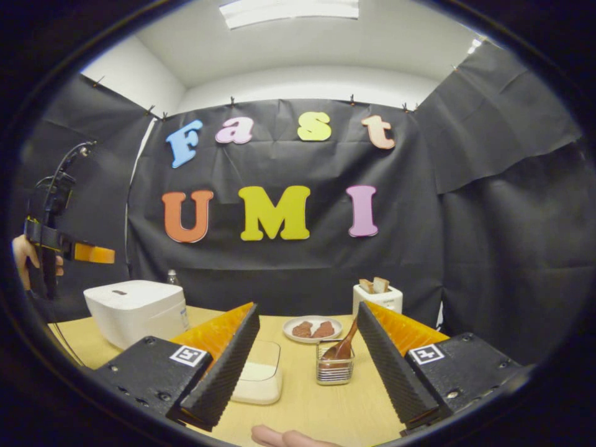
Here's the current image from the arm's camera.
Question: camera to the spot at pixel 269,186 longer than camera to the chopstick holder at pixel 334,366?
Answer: Yep

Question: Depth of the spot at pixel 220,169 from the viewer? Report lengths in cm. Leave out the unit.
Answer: 103.2

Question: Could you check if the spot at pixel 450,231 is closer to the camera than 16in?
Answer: Nope

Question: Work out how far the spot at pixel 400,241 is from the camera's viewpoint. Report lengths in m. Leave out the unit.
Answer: 0.953

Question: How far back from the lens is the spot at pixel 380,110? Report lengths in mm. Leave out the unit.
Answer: 1104

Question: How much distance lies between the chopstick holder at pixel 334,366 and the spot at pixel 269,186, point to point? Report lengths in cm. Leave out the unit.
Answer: 93.3

